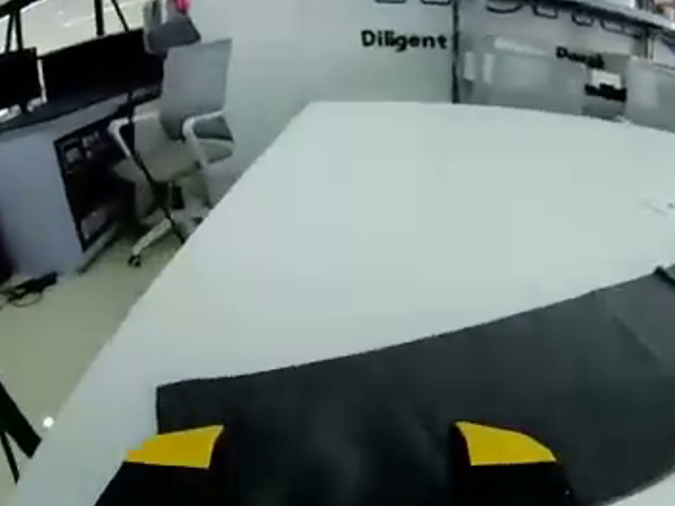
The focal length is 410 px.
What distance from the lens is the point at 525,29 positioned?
2.126 meters

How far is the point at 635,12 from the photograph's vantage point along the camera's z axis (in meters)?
1.444

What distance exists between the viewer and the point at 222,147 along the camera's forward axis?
5.768 ft

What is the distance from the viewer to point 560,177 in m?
0.414

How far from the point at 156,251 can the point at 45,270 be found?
23.94 inches

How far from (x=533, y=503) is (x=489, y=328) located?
0.458 feet

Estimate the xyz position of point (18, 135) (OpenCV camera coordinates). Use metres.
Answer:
(-1.379, -0.503, 1.313)

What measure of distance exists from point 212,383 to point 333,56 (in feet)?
8.093

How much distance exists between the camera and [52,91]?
2.559m

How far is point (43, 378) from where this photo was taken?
109.4cm

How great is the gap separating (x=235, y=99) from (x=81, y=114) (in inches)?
40.33

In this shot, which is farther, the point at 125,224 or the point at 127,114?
the point at 125,224

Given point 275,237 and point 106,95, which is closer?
point 275,237

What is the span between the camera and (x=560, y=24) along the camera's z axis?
2077 mm

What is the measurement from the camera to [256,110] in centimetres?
239.5

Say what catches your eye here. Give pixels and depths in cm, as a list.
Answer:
- grey sleeve (479, 404): 15.5 cm

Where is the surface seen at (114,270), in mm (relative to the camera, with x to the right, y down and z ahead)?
(-1043, 83, 1711)

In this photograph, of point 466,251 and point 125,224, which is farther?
point 125,224
